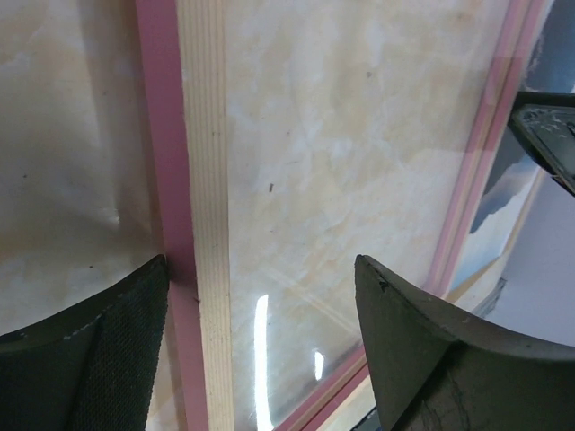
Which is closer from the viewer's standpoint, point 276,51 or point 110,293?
point 110,293

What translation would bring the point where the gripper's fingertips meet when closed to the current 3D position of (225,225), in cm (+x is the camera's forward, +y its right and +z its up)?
(0.5, -1.6, 1.5)

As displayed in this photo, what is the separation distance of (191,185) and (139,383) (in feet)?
0.21

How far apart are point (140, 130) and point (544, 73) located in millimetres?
484

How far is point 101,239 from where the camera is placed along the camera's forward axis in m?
0.13

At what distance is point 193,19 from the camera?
0.11m

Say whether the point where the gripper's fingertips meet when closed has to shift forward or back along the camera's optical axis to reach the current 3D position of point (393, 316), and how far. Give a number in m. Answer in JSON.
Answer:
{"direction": "back", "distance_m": 0.045}

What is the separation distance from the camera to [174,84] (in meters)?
0.12

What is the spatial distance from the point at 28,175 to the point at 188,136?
48 mm

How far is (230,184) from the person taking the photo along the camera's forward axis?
168mm

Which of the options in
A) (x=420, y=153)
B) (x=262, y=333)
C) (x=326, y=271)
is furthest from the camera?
(x=420, y=153)

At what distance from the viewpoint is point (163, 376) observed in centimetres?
18.5

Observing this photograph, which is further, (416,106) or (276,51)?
(416,106)

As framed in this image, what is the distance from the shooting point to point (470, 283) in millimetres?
611

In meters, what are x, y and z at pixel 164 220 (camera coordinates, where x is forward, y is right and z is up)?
(0.142, -0.046, -0.002)

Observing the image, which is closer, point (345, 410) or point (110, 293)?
point (110, 293)

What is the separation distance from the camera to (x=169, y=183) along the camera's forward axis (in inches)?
5.27

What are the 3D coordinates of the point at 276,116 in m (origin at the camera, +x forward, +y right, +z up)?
(0.172, -0.005, 0.044)

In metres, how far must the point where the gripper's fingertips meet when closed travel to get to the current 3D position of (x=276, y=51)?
0.09

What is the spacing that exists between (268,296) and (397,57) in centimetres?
15.6

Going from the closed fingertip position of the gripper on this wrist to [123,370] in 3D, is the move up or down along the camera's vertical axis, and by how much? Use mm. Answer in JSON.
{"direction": "down", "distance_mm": 19}

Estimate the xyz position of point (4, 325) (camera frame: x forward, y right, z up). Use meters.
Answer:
(0.118, -0.091, -0.035)

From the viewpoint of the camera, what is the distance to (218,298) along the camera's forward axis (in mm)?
166

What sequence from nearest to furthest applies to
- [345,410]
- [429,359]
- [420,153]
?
[429,359]
[420,153]
[345,410]

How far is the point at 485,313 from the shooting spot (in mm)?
856

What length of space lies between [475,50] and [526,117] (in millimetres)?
64

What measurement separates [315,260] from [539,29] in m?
0.31
